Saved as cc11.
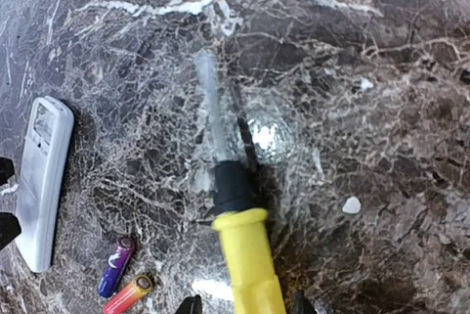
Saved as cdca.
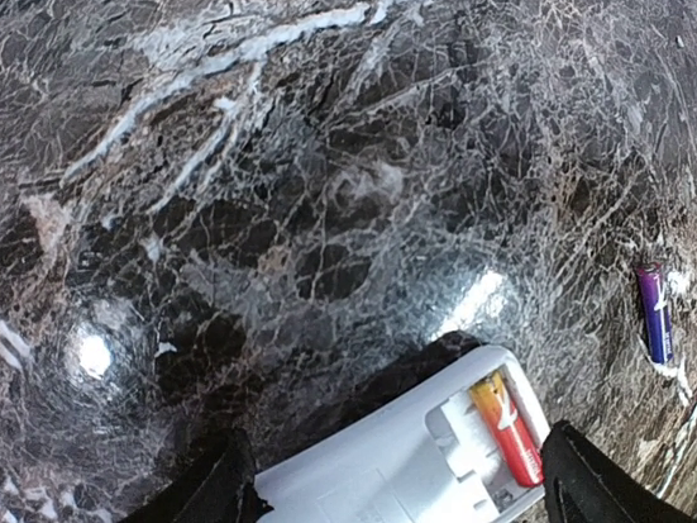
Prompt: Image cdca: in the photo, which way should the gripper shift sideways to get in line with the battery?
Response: right

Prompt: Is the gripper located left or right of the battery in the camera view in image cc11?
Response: right

